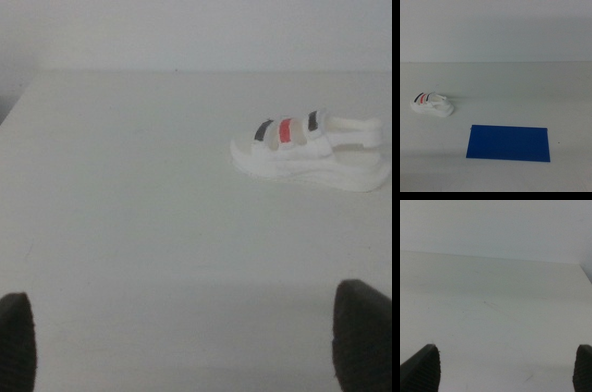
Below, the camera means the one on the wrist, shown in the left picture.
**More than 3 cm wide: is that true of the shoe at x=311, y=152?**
Yes.

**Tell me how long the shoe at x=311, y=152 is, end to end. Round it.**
Taking its longest dimension, the shoe at x=311, y=152 measures about 11 cm.

